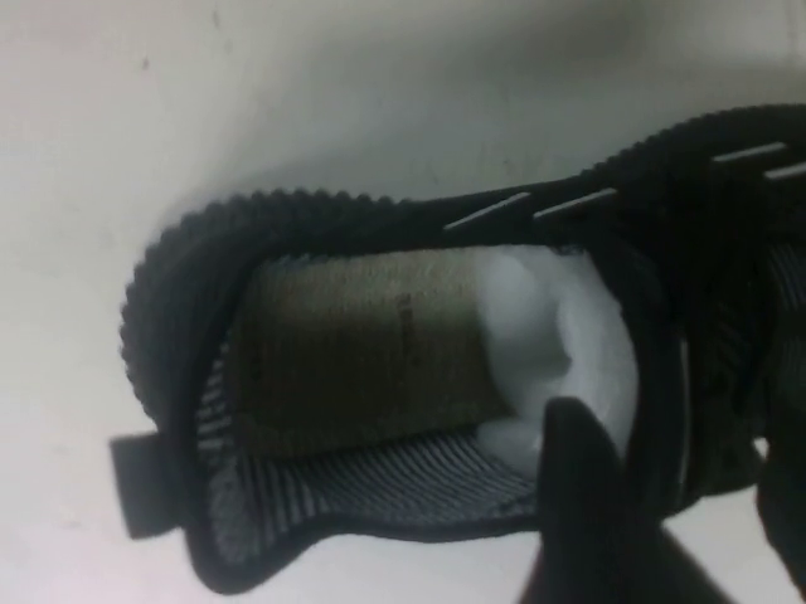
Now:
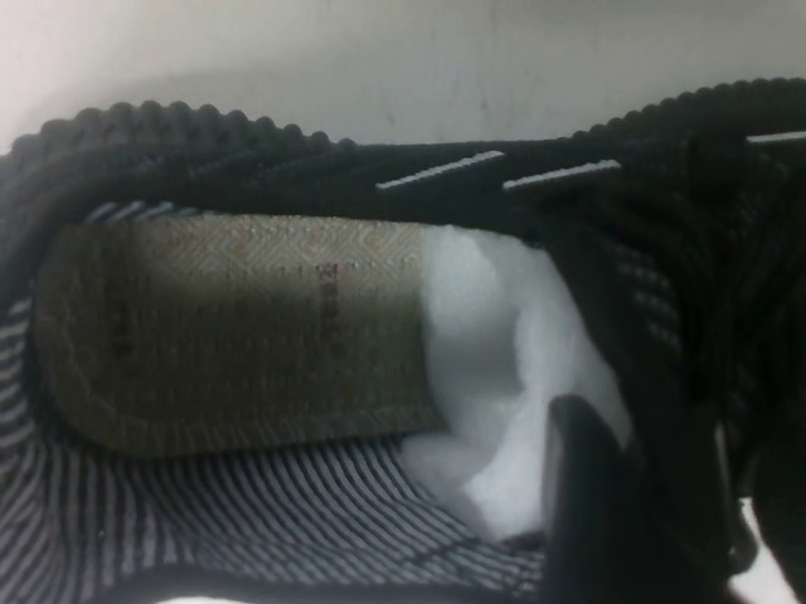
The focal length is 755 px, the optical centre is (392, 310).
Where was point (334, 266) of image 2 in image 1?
[408, 295]
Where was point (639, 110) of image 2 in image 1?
[629, 147]
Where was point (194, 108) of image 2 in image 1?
[289, 192]
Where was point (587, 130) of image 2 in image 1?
[591, 167]
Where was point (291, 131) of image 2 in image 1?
[363, 199]
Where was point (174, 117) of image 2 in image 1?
[277, 200]
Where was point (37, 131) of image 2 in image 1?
[174, 223]
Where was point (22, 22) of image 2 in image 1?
[157, 144]
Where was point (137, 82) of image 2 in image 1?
[244, 178]
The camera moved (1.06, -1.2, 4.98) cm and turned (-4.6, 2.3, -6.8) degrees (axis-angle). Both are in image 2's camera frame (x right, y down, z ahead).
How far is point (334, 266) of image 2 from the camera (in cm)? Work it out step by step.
Match in image 1: (408, 295)
Lens distortion: small
Corrected for the turn = (408, 295) rotated by (4.6, -2.3, 6.8) degrees = (383, 234)
Parallax in x = 383 - 334 = 49 px
Pixels from centre = 383 - 392 = -9 px
Depth = (focal length * move right - pixels from centre * move ahead) / parallax = (755 * 1.06 - (-9) * 4.98) / 49 = (800.3 - (-44.82)) / 49 = 845.12 / 49 = 17.2 cm
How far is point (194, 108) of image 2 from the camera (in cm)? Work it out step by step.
Match in image 1: (289, 192)
Lens distortion: small
Corrected for the turn = (289, 192) rotated by (4.6, -2.3, 6.8) degrees = (275, 115)
Parallax in x = 275 - 194 = 81 px
Pixels from centre = 275 - 392 = -117 px
Depth = (focal length * move right - pixels from centre * move ahead) / parallax = (755 * 1.06 - (-117) * 4.98) / 81 = (800.3 - (-582.66)) / 81 = 1382.96 / 81 = 17.1 cm
